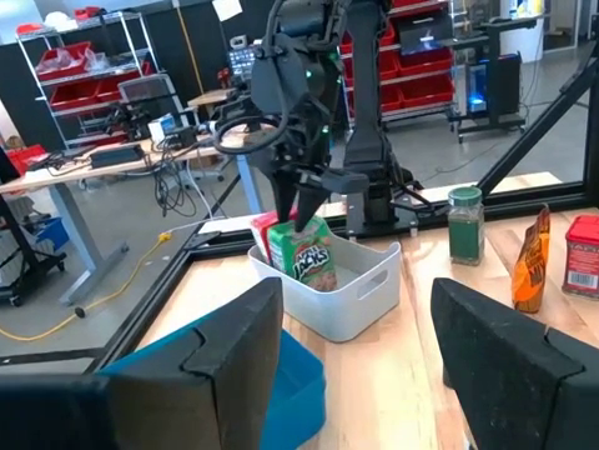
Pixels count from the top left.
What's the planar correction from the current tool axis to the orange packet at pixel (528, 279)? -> right 0.224 m and down 0.156 m
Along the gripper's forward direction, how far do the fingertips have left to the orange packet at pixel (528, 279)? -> about 0.318 m
